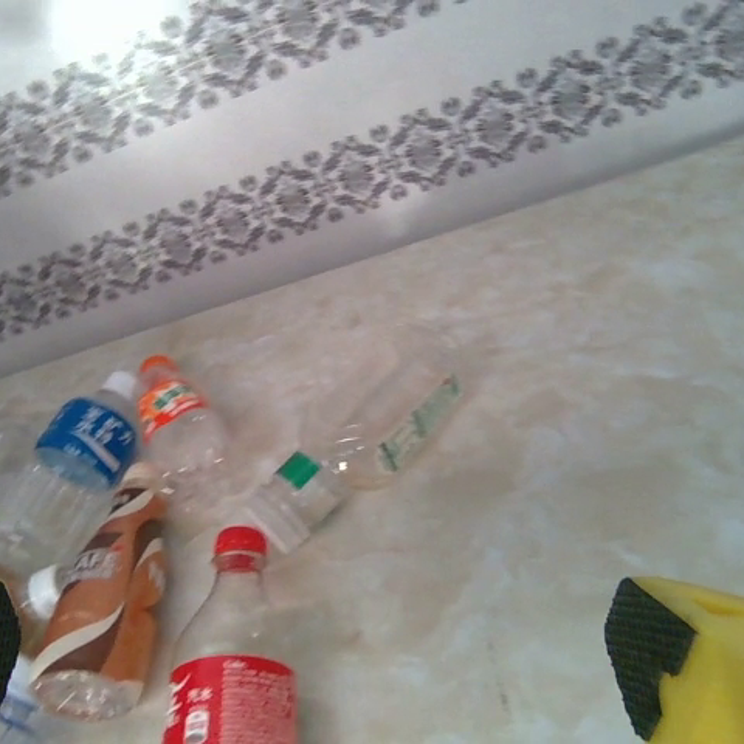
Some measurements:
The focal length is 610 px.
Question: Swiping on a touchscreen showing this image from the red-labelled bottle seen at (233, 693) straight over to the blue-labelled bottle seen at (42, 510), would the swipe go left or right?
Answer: left

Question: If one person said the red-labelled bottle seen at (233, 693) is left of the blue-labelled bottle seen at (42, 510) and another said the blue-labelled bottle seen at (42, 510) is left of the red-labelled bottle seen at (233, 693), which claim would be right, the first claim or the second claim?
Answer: the second claim

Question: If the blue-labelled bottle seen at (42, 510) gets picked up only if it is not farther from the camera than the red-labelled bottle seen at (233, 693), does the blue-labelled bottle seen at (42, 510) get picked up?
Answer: no

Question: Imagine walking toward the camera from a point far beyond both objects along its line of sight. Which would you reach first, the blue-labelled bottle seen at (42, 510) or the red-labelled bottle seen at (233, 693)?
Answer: the blue-labelled bottle

